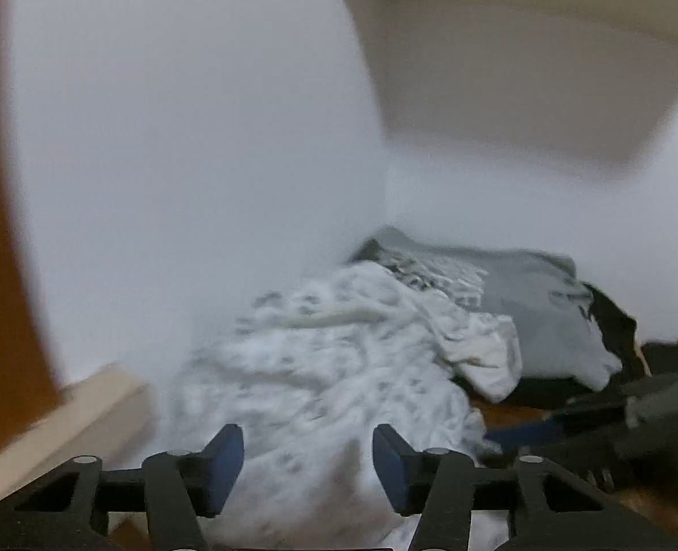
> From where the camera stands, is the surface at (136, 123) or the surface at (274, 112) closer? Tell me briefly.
The surface at (136, 123) is the nearer one.
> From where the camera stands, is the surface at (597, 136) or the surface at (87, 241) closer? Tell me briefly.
The surface at (87, 241) is the nearer one.
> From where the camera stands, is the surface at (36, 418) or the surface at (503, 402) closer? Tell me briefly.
The surface at (36, 418) is the nearer one.
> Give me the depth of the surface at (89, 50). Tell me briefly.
0.186 m from the camera.
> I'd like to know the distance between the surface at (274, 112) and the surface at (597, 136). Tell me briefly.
Looks like 0.499 m.
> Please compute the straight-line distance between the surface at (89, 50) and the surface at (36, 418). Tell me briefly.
I'd say 0.199 m.
